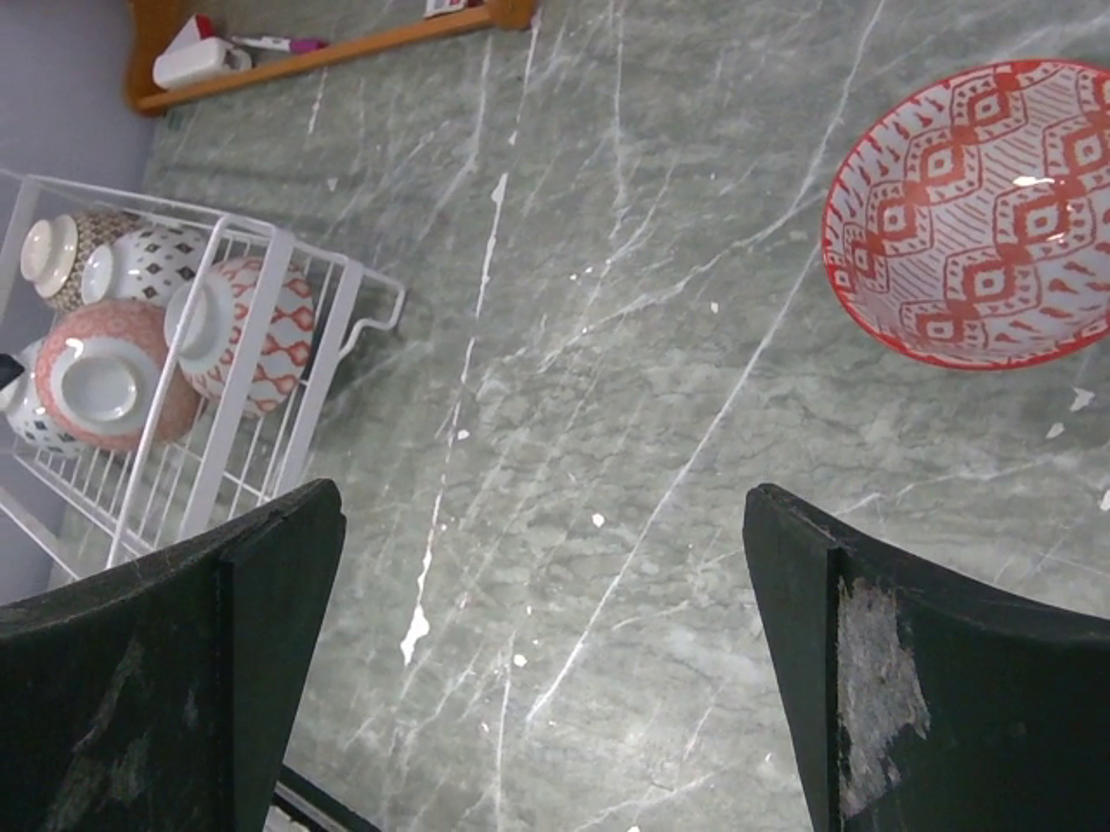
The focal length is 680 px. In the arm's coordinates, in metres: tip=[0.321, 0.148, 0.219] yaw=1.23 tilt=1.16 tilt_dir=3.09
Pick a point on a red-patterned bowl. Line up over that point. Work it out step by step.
Red-patterned bowl: pixel (965, 234)
Where the gripper would land: (796, 519)
Error right in the image: about 0.081 m
Error up in the image: about 0.121 m
Image right, in the arm's axes = (cos(yaw), sin(yaw)) = (cos(1.23), sin(1.23)) = (0.334, 0.942)
Image up, in the arm's axes = (-sin(yaw), cos(yaw)) = (-0.942, 0.334)
Move = error right * image right + error up * image up = 0.081 * (0.334, 0.942) + 0.121 * (-0.942, 0.334) = (-0.087, 0.117) m
Target = tip + move = (0.321, 0.148) + (-0.087, 0.117) = (0.234, 0.265) m
Distance to move = sqrt((-0.087)^2 + 0.117^2) = 0.146 m
Lined up already (within 0.02 m)? 0.146 >= 0.02, so no
